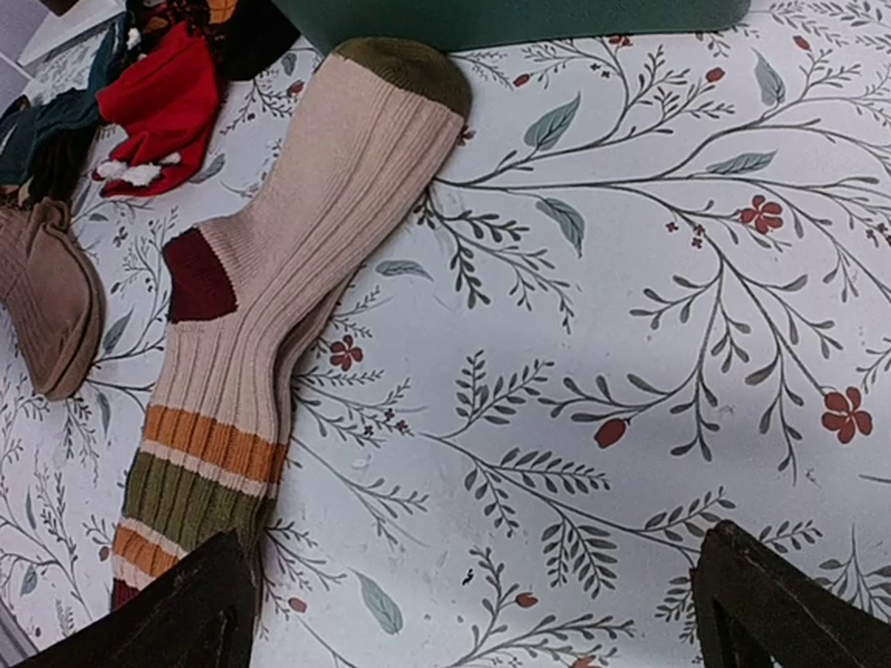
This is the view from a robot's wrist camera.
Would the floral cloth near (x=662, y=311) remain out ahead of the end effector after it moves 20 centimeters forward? no
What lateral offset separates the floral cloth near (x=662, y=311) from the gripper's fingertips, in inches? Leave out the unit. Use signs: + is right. 2.5
